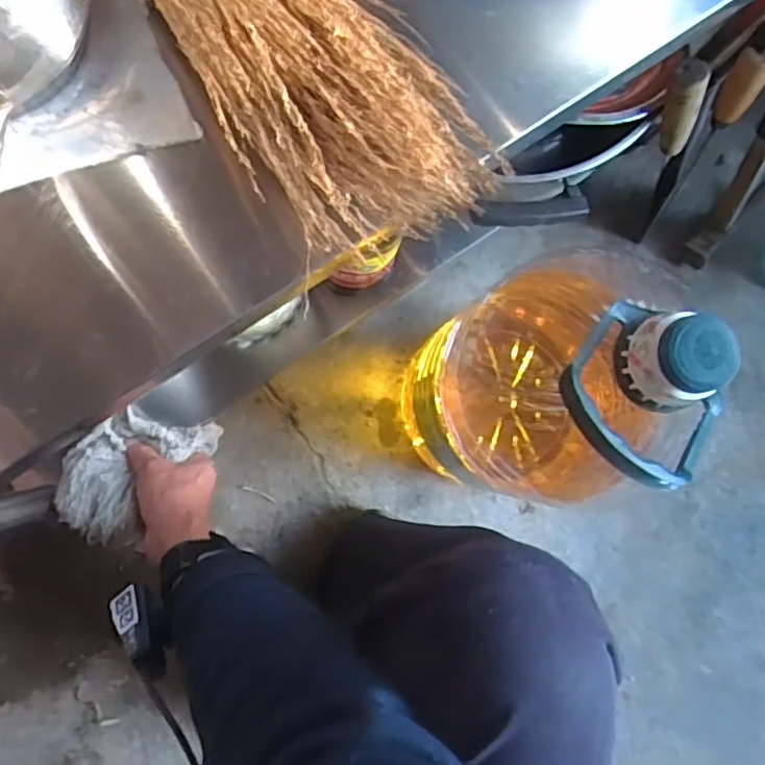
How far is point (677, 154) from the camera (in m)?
0.653
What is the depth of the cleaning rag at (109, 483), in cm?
61.9
